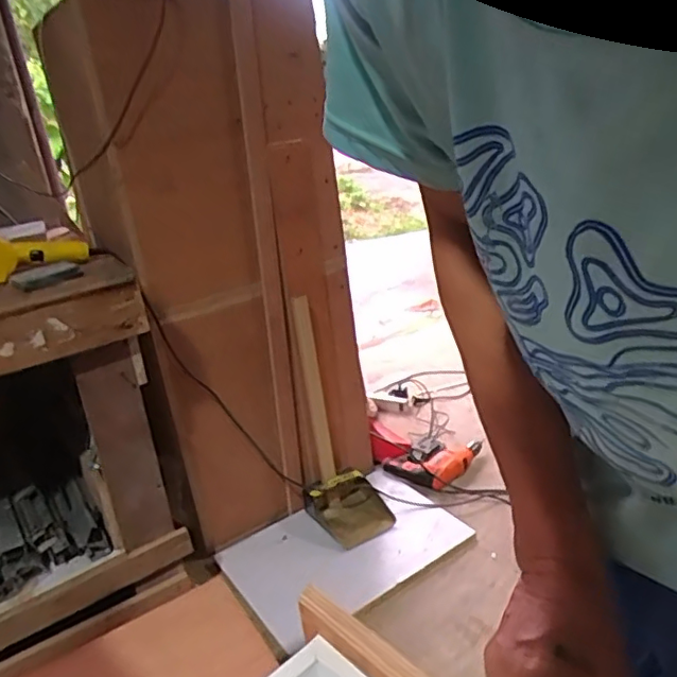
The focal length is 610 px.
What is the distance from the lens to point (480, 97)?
0.245 meters

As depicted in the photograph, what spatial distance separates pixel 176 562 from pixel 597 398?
125.5 centimetres

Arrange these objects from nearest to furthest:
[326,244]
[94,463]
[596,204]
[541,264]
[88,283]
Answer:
[596,204]
[541,264]
[88,283]
[94,463]
[326,244]

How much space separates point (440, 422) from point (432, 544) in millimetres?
586

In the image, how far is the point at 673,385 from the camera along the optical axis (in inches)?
9.48

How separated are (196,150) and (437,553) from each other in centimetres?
107.3

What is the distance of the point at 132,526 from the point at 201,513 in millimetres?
279

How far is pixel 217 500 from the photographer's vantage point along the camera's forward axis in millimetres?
1552

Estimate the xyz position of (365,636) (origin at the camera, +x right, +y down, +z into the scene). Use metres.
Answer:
(0.025, 0.272, 0.568)

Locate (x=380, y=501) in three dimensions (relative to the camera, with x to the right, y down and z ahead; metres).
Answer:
(0.112, 0.436, 1.655)

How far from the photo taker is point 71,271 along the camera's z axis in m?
1.064

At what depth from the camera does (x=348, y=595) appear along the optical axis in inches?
54.69

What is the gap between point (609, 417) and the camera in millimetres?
293

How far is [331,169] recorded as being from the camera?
1454 mm

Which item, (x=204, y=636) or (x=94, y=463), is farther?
(x=94, y=463)

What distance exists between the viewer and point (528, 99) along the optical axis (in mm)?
210

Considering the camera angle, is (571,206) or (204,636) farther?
(204,636)

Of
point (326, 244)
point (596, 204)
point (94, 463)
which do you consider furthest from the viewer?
point (326, 244)

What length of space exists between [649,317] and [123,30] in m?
1.138

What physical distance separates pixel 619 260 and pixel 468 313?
215 mm

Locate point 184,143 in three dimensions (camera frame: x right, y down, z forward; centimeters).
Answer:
(-31.7, -40.0, 125.3)

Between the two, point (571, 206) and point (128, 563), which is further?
point (128, 563)

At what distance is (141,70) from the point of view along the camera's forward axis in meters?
1.117
